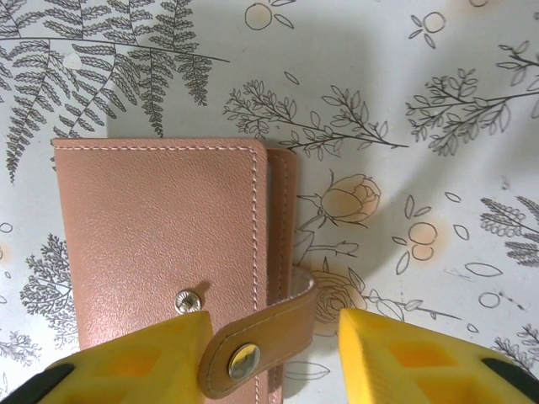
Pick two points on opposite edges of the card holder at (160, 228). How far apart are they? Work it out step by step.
Real span ≈ 8.2 cm
Opposite edges: (71, 271), (305, 271)
Apparent span = 305 - 71 = 234 px
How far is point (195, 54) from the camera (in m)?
0.108
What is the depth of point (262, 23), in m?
0.102
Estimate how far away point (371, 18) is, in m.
0.097
